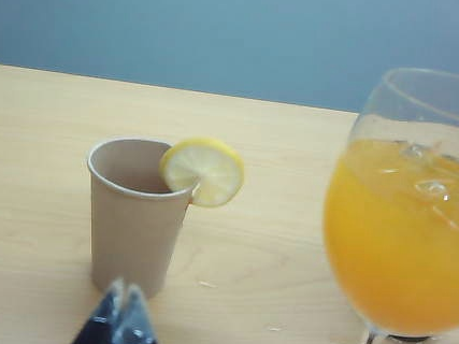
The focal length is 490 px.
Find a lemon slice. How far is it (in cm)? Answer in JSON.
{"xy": [203, 170], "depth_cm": 30.7}
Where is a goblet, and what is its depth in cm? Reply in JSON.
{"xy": [416, 225], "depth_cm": 16.6}
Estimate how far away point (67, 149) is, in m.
0.521
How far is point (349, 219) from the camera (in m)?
0.187
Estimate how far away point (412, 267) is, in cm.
17.1
